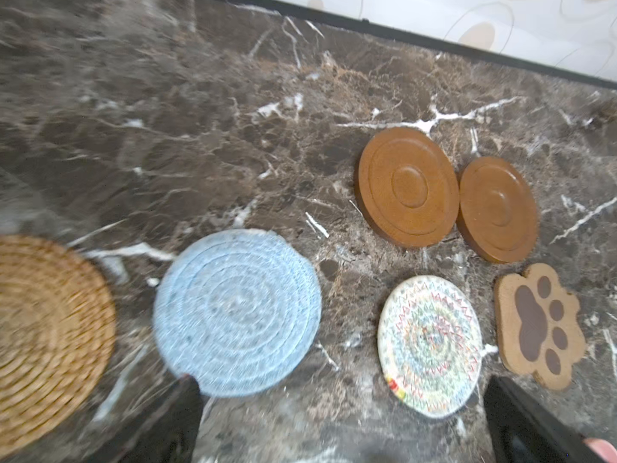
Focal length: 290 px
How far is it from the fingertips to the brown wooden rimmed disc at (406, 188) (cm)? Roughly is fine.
Approximately 21 cm.
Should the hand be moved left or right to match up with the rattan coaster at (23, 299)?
Left, as far as I can tell.
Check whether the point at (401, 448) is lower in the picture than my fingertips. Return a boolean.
True.
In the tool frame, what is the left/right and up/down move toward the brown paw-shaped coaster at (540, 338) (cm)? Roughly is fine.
It's 20 cm right and 13 cm down.
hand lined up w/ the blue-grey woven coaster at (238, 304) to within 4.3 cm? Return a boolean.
false
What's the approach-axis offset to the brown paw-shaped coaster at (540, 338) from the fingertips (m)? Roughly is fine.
I'd say 0.15 m.
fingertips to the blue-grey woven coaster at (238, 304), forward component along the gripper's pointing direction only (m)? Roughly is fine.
Around 0.09 m to go.
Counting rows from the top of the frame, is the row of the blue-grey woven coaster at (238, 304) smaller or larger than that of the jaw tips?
The row number is smaller for the blue-grey woven coaster at (238, 304).
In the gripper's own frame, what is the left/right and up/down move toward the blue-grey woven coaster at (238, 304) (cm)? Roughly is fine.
Go 7 cm left and 4 cm down.
